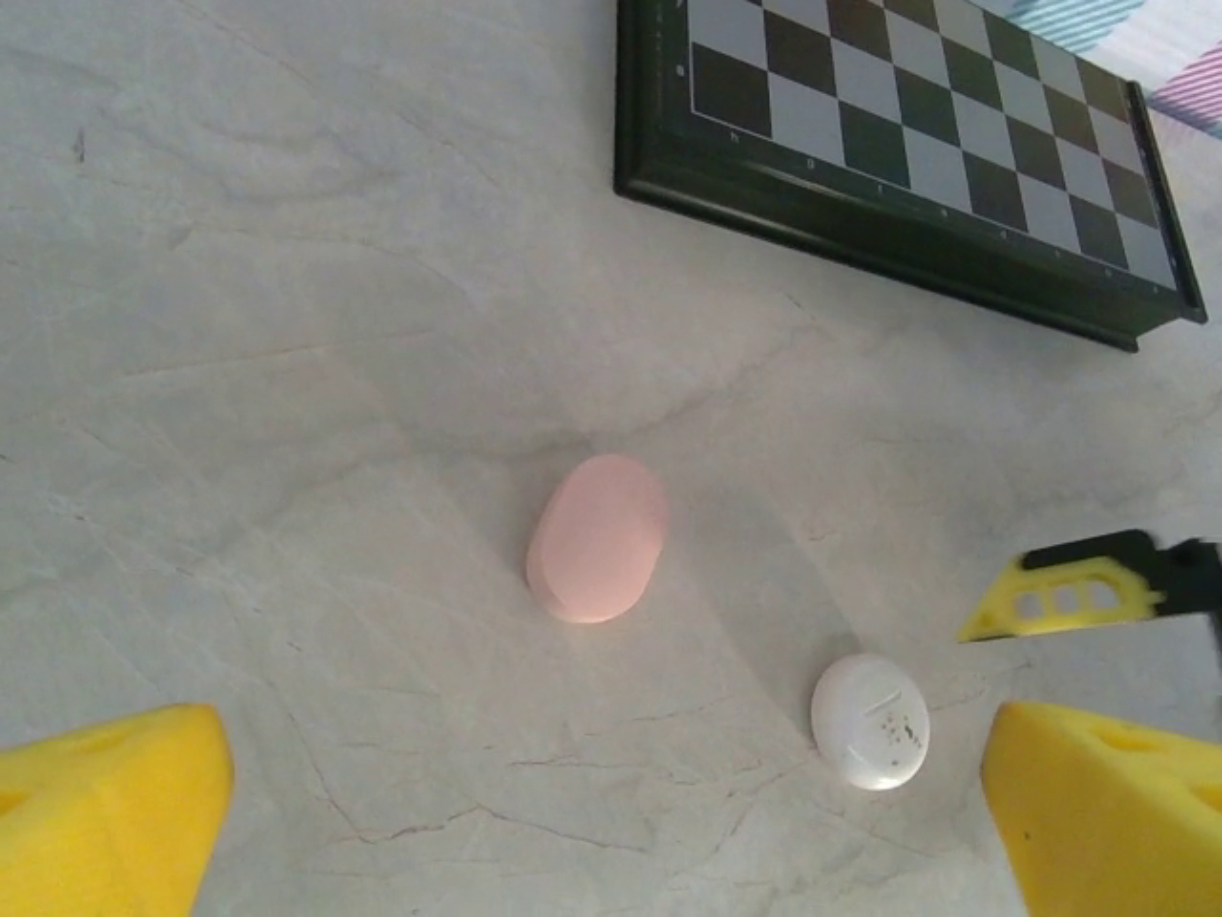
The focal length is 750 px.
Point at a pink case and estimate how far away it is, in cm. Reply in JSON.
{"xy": [596, 545], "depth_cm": 25.2}
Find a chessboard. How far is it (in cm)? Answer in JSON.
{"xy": [913, 142], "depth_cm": 36.9}
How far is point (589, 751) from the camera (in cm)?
25.4
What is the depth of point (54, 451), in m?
0.219
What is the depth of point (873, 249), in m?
0.376
